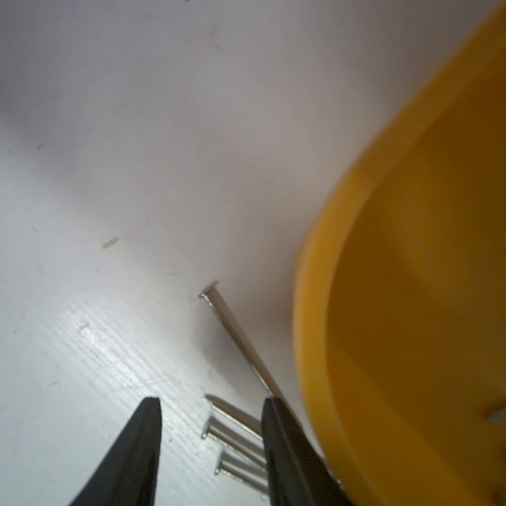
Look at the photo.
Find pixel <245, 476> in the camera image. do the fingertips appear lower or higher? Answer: higher
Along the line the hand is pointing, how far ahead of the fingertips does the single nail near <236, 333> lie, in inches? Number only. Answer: 1.2
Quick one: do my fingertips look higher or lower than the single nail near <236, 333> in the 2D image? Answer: lower
